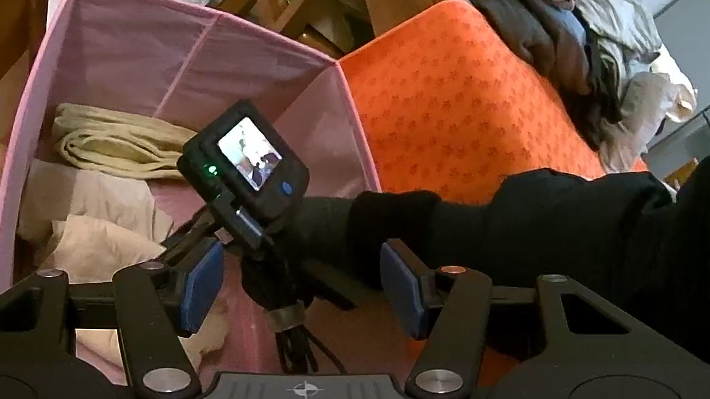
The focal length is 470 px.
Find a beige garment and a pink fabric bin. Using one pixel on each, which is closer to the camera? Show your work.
Beige garment: pixel (124, 145), depth ≈ 46.2 cm
Pink fabric bin: pixel (120, 47), depth ≈ 38.4 cm
Comparison: 38.4 < 46.2
Closer to the camera: pink fabric bin
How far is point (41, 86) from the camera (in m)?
0.310
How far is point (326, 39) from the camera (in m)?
0.872
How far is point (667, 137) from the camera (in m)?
1.358
